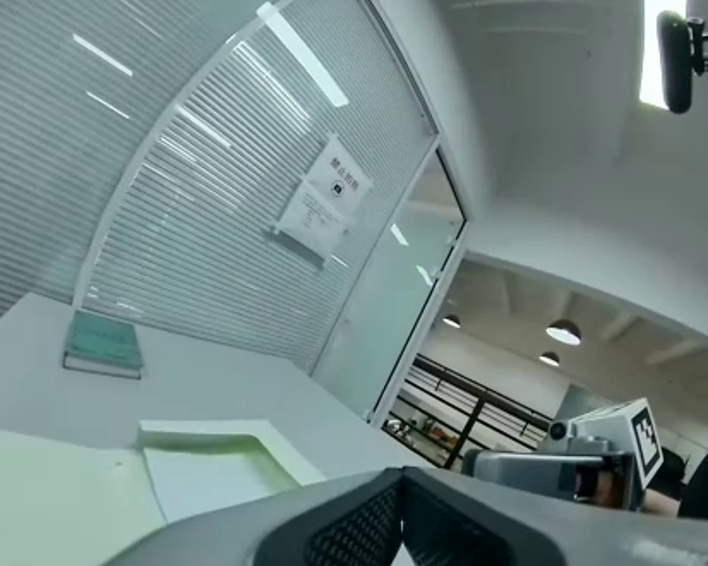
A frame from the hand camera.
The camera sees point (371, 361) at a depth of 185.6 cm.
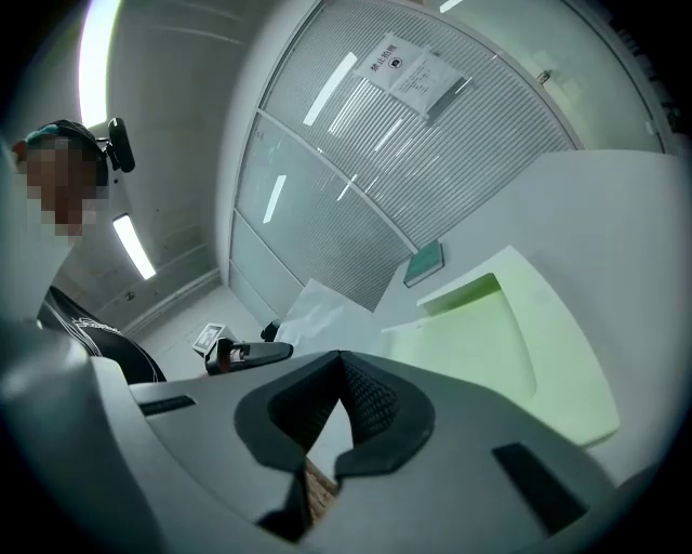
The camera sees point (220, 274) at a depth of 289.5 cm.
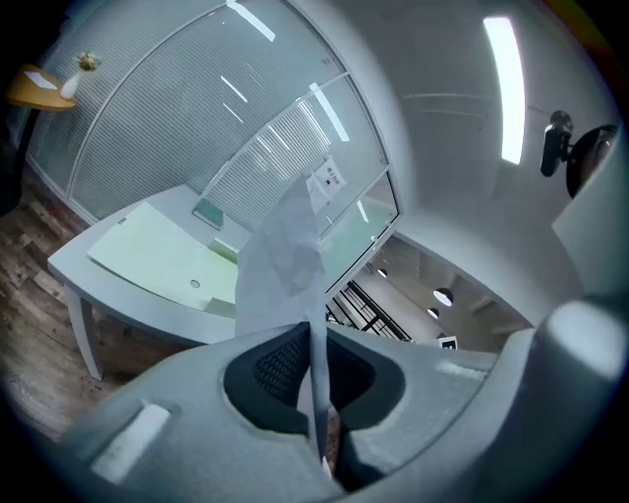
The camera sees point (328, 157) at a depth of 121.4 cm.
